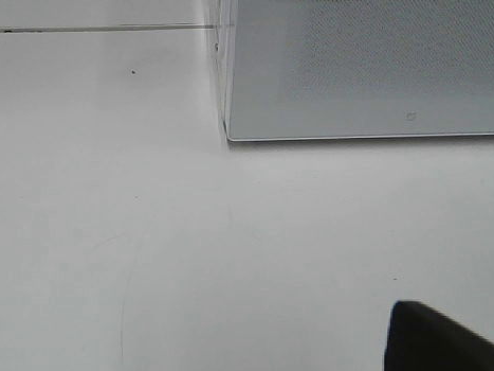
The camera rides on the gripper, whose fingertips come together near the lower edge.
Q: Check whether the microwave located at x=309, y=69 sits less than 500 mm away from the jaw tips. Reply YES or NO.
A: YES.
